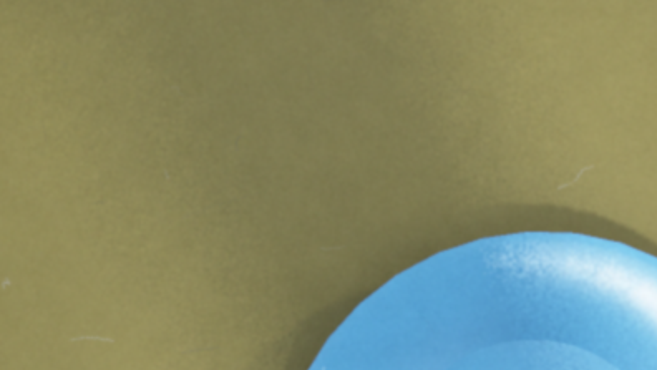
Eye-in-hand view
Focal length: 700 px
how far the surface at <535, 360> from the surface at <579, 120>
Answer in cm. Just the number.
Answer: 8.0
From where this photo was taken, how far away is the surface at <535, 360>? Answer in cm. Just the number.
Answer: 22.3
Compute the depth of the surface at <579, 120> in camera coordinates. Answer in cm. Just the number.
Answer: 22.7
